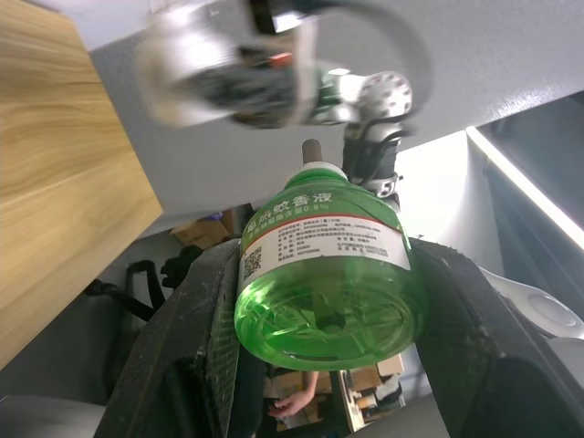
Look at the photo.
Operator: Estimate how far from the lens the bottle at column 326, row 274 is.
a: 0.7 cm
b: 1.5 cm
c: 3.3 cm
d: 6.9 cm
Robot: d: 6.9 cm
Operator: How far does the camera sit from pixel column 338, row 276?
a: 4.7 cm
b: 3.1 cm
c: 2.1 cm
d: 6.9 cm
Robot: d: 6.9 cm
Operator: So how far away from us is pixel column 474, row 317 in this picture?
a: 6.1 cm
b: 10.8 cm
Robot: a: 6.1 cm
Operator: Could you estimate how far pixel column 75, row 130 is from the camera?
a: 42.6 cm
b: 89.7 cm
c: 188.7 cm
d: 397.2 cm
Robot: a: 42.6 cm
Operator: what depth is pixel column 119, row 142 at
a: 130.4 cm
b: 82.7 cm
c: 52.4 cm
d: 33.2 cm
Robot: c: 52.4 cm
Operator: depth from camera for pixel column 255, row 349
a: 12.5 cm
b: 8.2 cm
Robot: b: 8.2 cm
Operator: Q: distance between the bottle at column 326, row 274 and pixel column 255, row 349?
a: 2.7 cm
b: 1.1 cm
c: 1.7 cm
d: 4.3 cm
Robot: a: 2.7 cm
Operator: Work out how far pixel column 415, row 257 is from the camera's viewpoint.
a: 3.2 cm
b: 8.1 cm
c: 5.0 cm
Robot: b: 8.1 cm
